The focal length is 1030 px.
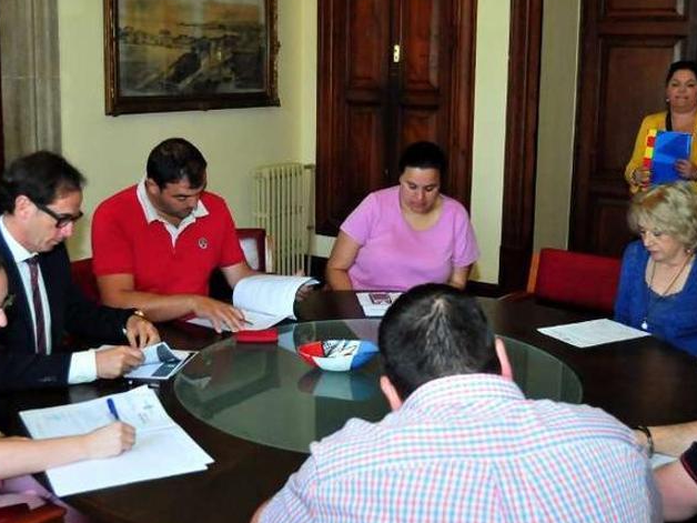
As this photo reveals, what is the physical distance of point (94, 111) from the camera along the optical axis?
5117 millimetres

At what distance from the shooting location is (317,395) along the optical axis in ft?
7.79

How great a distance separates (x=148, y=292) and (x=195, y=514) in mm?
1621

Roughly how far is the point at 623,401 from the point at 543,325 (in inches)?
26.1

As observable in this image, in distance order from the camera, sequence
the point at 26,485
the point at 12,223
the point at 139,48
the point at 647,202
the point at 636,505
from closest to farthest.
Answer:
the point at 636,505, the point at 26,485, the point at 12,223, the point at 647,202, the point at 139,48

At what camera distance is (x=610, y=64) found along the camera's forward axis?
18.6ft

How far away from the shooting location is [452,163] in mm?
5870

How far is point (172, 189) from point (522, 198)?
2.81 metres

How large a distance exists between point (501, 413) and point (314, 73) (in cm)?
519

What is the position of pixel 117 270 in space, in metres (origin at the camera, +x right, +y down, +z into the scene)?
(-0.73, 0.03, 3.25)

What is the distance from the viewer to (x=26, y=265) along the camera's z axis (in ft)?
8.85

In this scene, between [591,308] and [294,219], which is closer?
[591,308]

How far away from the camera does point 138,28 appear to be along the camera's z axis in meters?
5.25

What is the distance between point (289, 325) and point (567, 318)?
2.74 feet

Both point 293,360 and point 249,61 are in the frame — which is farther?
point 249,61

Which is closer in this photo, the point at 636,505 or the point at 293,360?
the point at 636,505

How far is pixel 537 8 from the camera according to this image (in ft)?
17.8

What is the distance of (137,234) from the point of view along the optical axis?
10.9 ft

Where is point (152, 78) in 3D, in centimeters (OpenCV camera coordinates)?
(-102, -95, 538)

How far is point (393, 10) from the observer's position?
5.96 metres

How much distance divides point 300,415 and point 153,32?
3.57 m

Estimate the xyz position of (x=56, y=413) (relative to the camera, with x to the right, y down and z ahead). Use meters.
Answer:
(-0.63, 0.33, 2.23)

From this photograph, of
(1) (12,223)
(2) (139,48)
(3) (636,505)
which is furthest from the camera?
(2) (139,48)
